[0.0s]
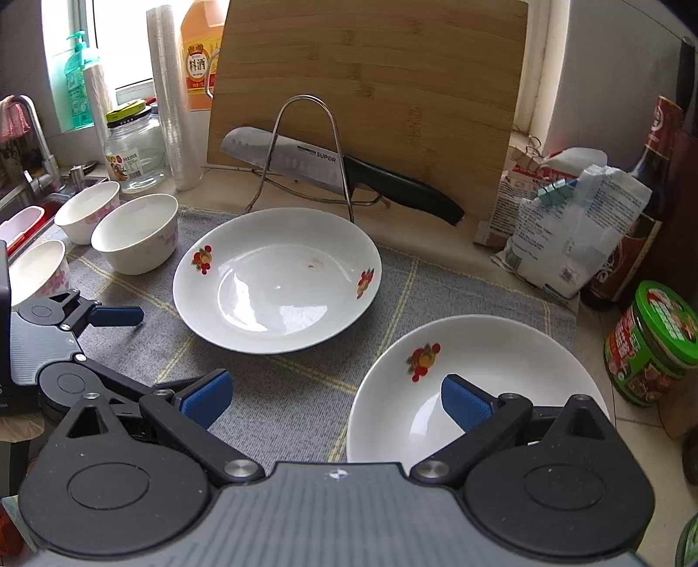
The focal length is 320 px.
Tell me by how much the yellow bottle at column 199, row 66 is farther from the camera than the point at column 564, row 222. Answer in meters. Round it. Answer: 0.12m
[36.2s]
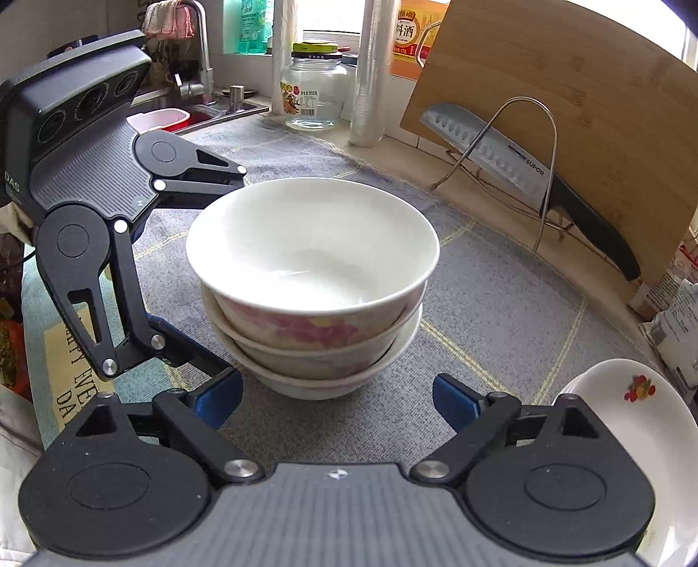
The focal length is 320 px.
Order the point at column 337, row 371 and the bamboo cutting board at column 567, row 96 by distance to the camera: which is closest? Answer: the point at column 337, row 371
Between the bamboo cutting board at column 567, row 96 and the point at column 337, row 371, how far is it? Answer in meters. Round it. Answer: 0.35m
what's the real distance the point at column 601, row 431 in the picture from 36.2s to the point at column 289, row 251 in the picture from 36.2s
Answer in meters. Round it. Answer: 0.17m
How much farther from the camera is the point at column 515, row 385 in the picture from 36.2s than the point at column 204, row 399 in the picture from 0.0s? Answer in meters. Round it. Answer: 0.08m
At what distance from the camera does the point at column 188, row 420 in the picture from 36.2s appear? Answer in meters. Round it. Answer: 0.07m
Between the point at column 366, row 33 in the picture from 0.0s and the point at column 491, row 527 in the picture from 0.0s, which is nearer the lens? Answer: the point at column 491, row 527 in the picture from 0.0s
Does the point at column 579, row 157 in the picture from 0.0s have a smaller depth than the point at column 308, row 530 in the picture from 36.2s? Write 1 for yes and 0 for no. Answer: 0
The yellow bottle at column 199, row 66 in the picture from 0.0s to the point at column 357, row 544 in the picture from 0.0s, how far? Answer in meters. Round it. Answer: 0.57m
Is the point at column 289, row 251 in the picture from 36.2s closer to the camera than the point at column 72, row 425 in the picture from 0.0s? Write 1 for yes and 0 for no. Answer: 0
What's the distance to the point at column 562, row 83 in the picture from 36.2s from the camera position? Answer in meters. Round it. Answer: 0.22m
